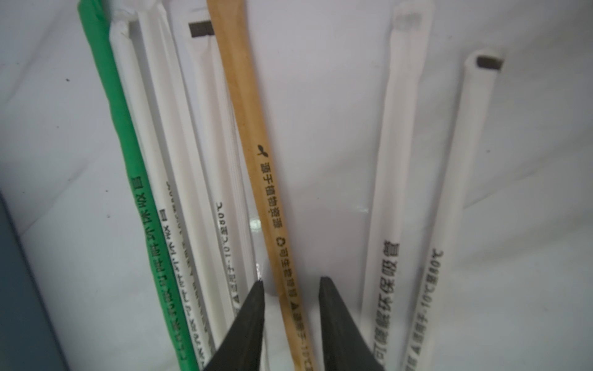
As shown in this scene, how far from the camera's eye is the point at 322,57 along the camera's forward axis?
0.268ft

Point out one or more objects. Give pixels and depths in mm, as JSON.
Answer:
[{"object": "tan straw", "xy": [256, 134], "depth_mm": 86}]

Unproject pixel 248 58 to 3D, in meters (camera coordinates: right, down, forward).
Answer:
(-0.017, -0.045, 0.082)

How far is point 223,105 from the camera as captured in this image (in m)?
0.089

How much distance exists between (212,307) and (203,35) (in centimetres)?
11.6

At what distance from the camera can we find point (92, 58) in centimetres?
9.3

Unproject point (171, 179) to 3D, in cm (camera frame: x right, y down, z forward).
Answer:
(-5.5, -0.1, 9.6)

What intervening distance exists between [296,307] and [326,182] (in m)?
0.056

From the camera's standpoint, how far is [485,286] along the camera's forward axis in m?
0.086

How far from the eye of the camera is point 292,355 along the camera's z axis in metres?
0.101

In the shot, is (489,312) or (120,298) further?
(120,298)

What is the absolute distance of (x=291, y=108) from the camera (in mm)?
86

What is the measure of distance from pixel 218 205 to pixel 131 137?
0.157 feet

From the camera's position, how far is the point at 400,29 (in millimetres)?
77

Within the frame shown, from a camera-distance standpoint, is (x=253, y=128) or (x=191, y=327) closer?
(x=253, y=128)

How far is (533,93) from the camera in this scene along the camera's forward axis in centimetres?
7.4

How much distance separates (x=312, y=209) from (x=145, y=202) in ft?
0.253
